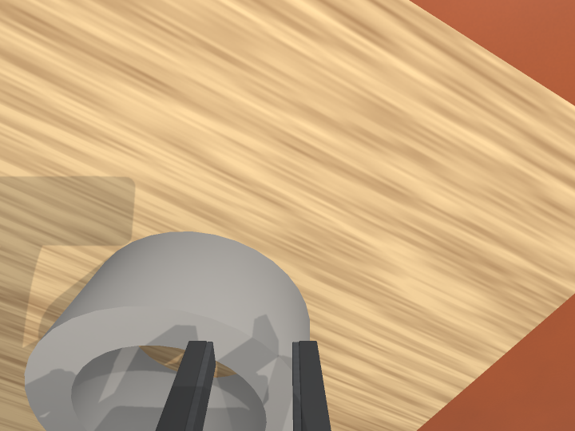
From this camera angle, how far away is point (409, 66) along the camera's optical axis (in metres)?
0.127

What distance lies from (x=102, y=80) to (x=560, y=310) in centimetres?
21.9

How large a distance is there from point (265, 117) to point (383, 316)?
109 mm

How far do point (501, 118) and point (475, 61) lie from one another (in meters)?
0.023

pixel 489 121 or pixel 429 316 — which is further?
pixel 429 316

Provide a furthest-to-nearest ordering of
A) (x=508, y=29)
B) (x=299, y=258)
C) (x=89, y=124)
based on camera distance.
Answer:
(x=299, y=258) → (x=89, y=124) → (x=508, y=29)

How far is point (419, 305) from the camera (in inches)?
6.91

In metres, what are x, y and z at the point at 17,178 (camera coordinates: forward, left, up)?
(0.154, 0.111, 0.015)

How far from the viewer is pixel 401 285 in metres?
0.170

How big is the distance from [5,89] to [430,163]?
0.161 m

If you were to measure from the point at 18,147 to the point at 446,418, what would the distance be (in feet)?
0.830

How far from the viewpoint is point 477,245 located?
0.159 meters

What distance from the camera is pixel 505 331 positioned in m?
0.181

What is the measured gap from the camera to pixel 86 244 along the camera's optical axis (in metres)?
0.167

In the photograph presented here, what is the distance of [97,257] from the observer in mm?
171

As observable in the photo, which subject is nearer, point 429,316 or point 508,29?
point 508,29

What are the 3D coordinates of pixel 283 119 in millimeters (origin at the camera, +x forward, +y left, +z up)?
(138, 2, 36)

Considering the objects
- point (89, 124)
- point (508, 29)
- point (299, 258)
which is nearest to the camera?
point (508, 29)

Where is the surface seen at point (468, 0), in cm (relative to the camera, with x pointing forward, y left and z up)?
(11.8, -5.7, 6.8)

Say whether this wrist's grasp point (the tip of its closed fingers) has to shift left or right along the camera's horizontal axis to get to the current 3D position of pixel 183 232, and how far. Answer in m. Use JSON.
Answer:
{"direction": "left", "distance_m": 0.035}

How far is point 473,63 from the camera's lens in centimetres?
12.6

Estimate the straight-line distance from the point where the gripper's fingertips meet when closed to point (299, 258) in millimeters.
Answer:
63

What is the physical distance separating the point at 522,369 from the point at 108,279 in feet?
0.670

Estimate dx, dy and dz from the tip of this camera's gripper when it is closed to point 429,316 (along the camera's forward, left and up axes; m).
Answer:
(0.069, -0.078, -0.008)

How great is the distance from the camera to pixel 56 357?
132mm
